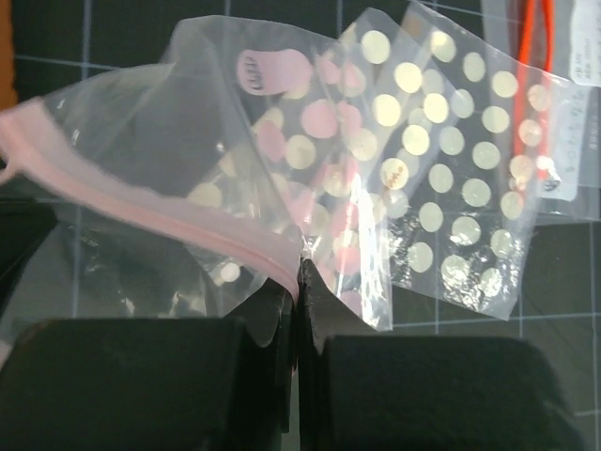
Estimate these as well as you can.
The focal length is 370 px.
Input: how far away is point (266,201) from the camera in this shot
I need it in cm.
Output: 31.0 cm
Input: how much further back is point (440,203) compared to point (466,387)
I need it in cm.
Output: 33.1 cm
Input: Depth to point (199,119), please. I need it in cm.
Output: 30.5 cm
